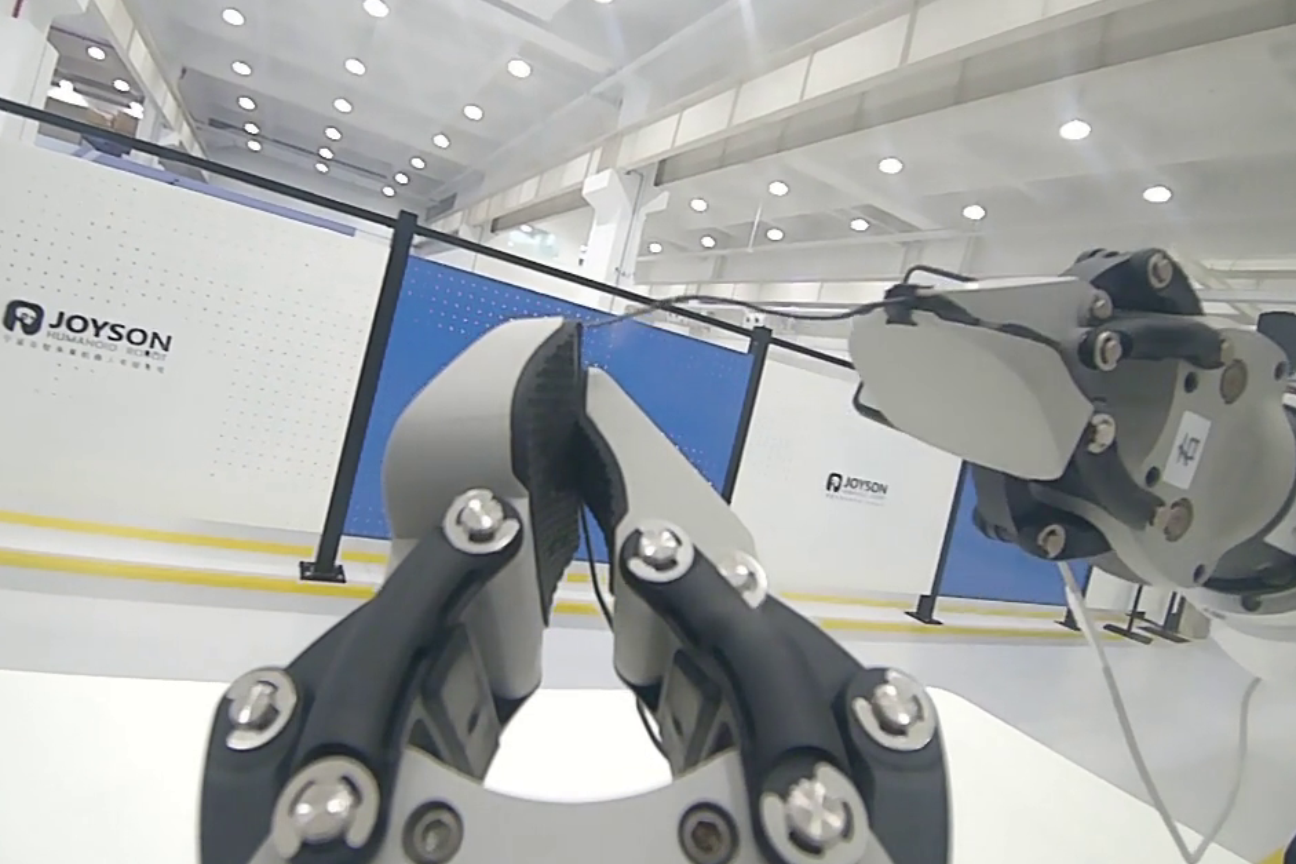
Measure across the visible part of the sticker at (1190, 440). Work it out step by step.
Actual size: about 1.9 cm
Opposite edges: (1175, 487), (1199, 415)
Apparent size = sqrt((1199 - 1175)^2 + (487 - 415)^2) = 76 px
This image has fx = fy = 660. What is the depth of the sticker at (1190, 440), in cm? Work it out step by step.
Distance from the camera = focal length * actual size / apparent size = 660 * 1.9 / 76 = 16.5 cm
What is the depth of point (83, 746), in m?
0.324
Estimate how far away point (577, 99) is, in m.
6.512
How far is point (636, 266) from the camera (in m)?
7.115
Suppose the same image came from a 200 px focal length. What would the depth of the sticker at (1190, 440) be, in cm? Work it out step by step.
Distance from the camera = focal length * actual size / apparent size = 200 * 1.9 / 76 = 5.0 cm
